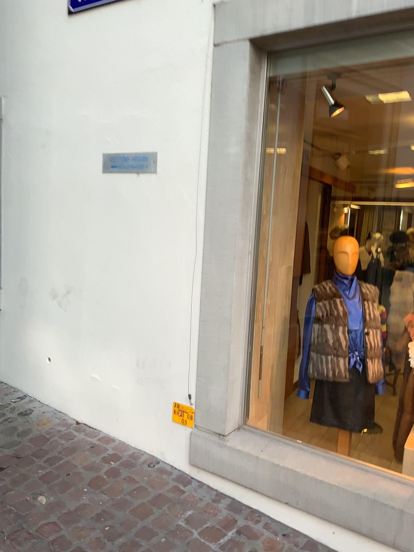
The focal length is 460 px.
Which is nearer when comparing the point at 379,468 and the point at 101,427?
the point at 379,468

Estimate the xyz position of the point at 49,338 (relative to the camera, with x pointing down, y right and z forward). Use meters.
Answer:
(0.42, -1.04, 3.00)

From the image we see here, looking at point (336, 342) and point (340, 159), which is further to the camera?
point (340, 159)

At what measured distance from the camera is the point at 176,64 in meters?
2.32

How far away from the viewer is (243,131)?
84.5 inches

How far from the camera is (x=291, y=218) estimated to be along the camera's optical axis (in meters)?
2.81

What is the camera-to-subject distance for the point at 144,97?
8.02ft

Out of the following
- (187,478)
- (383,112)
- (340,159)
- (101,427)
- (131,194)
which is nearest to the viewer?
(187,478)

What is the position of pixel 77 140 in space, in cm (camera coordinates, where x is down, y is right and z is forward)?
(-80, -78, 274)

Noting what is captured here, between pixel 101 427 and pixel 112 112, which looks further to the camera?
pixel 101 427

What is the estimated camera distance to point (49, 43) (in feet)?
9.16

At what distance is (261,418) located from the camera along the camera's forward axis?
2.56 meters

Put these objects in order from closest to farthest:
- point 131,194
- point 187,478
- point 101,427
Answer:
1. point 187,478
2. point 131,194
3. point 101,427

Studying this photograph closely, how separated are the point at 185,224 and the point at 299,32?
1.01 m

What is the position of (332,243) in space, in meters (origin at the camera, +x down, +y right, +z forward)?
(-0.18, 0.71, 2.63)

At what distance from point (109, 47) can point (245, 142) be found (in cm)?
103

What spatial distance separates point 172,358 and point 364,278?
2436 mm

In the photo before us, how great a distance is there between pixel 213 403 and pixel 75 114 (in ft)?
6.05

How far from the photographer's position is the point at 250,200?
2.24 metres

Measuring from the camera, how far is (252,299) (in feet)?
8.00

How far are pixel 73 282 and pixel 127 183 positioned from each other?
0.74 metres

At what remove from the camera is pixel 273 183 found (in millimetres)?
2570

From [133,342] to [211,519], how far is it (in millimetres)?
996
